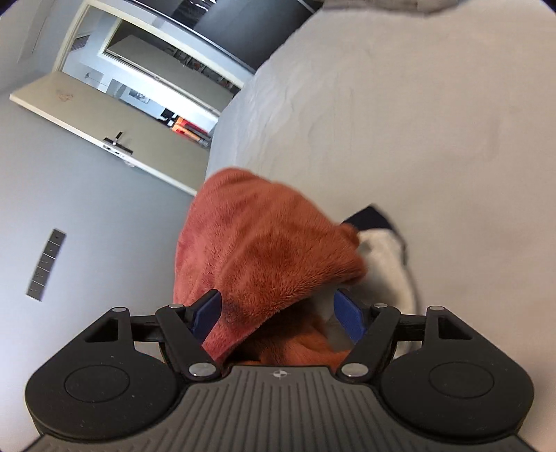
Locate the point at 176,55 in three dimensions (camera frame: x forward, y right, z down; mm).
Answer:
(3102, -1576, -2730)

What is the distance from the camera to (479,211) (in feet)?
0.633

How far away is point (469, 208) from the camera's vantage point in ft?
0.664

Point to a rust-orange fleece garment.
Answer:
(263,250)

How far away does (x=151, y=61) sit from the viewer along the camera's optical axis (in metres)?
2.752

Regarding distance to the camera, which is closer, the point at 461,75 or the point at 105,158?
the point at 461,75

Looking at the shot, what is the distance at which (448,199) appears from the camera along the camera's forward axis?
0.738 ft

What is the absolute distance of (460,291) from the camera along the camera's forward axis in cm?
18.3

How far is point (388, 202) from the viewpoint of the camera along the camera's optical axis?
0.286 meters

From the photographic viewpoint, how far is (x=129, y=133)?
175.4 centimetres

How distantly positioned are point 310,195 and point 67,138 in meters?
1.917

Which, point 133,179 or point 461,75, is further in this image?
point 133,179

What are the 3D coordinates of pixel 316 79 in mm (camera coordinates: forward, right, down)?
(585, 100, -396)

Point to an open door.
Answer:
(115,125)

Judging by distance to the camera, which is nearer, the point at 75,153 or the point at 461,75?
the point at 461,75

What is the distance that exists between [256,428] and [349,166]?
0.368 m

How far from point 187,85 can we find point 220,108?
60.0 cm

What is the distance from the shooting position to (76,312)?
0.966m

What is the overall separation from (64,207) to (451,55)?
5.893 feet
